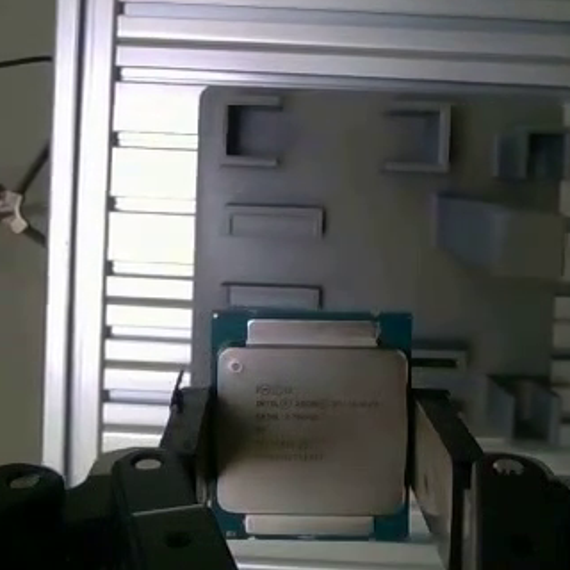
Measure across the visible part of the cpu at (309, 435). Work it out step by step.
True size ≈ 5.0 cm
Opposite edges: (308, 537), (311, 315)
Apparent size = √((311 − 308)² + (537 − 315)²) = 222 px
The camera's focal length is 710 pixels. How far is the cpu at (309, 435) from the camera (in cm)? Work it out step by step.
Distance = focal length × true size / apparent size = 710 × 5.0 / 222 = 16.0 cm
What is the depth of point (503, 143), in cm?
40.6
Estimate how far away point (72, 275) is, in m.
0.433
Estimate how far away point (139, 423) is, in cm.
43.5
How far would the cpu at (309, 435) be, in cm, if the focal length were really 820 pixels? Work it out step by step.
Distance = focal length × true size / apparent size = 820 × 5.0 / 222 = 18.5 cm
